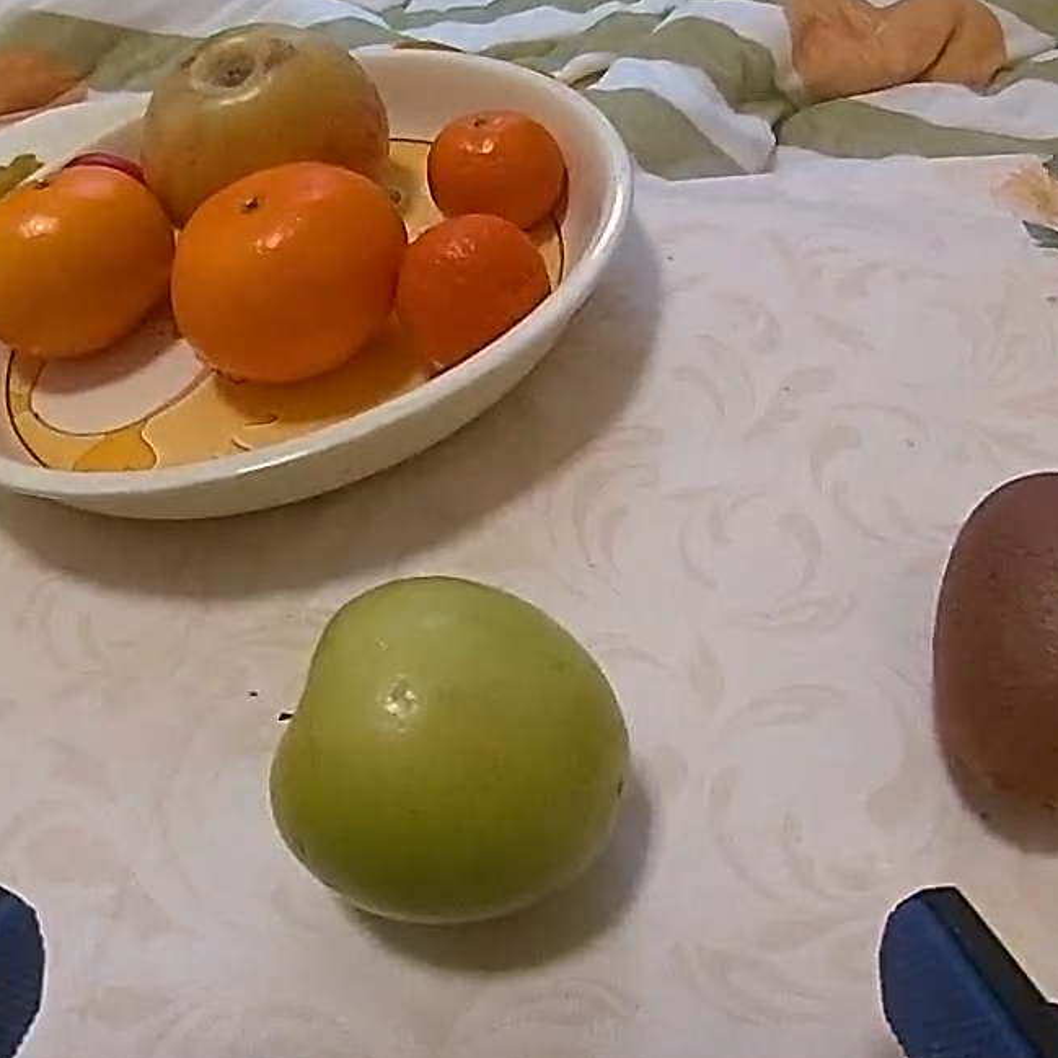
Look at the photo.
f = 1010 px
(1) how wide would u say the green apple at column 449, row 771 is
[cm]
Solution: 5.0 cm
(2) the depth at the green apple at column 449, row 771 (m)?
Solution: 0.137 m
